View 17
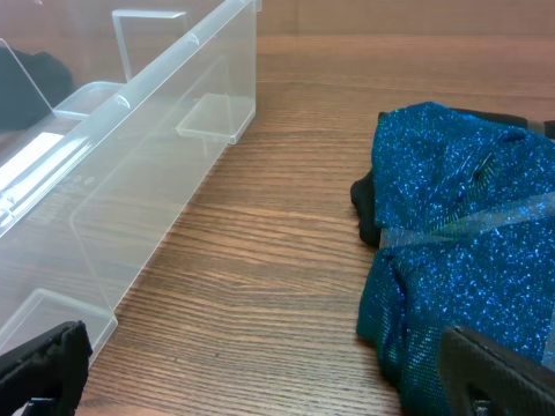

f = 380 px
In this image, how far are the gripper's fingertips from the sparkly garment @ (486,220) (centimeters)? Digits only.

14.6

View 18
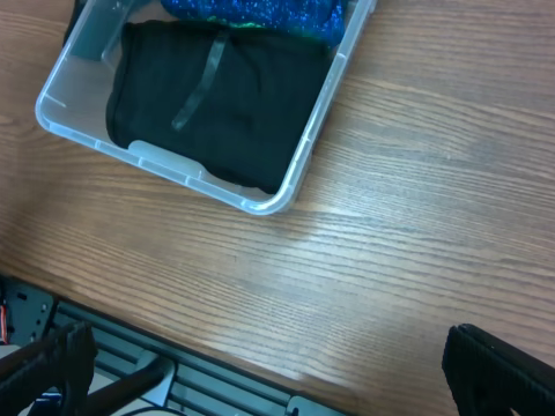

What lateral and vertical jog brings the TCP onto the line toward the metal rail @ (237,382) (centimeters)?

3.5 to the left; 26.7 down

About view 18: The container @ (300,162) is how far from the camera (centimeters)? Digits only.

31.4

